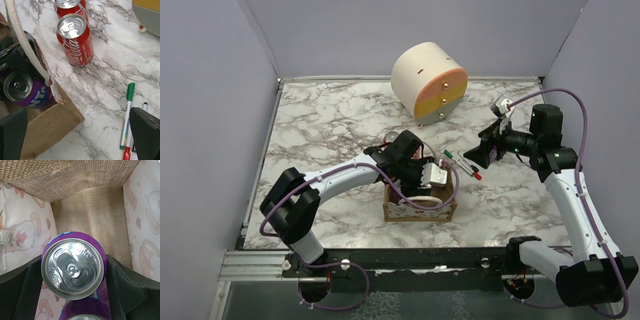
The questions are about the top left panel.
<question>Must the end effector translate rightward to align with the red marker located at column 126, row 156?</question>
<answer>Yes.</answer>
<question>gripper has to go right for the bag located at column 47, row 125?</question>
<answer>No.</answer>
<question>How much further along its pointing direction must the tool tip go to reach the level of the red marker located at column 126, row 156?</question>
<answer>37mm.</answer>
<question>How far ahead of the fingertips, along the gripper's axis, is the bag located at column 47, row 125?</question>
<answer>53mm or so.</answer>
